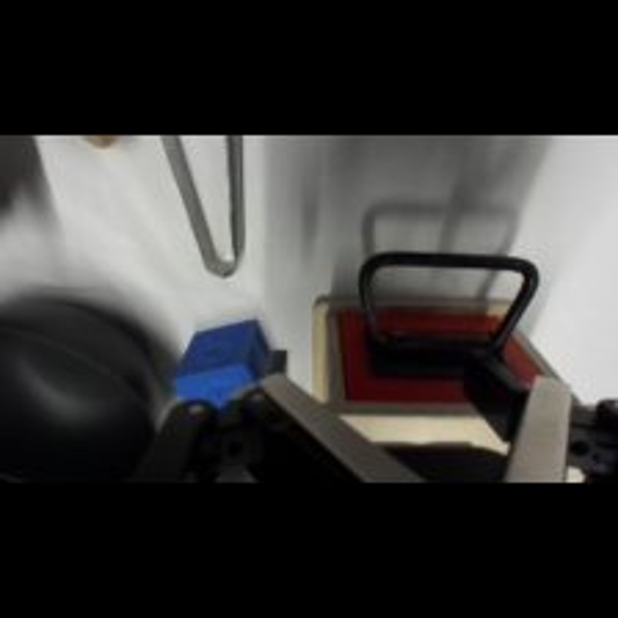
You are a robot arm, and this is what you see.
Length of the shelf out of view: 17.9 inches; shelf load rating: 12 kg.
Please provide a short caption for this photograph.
Robot gripper above a tabletop with assorted objects
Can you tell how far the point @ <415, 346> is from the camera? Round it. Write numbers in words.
twenty centimetres
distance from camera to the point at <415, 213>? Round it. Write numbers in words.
twenty-two centimetres
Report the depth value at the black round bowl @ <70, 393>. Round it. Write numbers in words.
thirty centimetres
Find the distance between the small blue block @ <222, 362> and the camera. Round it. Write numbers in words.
twenty-three centimetres
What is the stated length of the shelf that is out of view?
The stated length of the shelf is 17.9 inches.
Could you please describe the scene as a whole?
A gripper is seen from close range over a white surface. A dark rounded object resembling a bowl is at the left, with a blue block beside it and a bent metal object above. At the right is a red panel with a pale border and a black looped handle.
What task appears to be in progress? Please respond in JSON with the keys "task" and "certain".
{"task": "possibly reaching toward or handling an object with a black handle", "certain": false}
